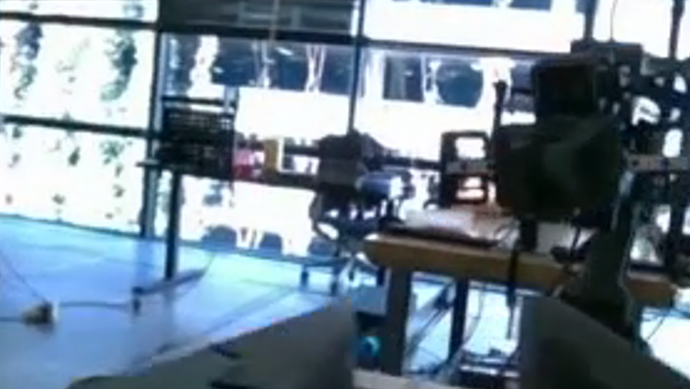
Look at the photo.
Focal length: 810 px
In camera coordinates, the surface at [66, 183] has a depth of 5.5 metres.
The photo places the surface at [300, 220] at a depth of 5.2 metres.
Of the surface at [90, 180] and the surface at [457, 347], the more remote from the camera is the surface at [90, 180].
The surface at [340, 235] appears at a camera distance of 4.7 metres.
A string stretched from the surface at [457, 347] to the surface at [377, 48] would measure 2.4 metres.
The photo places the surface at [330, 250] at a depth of 5.2 metres.
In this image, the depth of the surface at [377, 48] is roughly 5.1 metres.
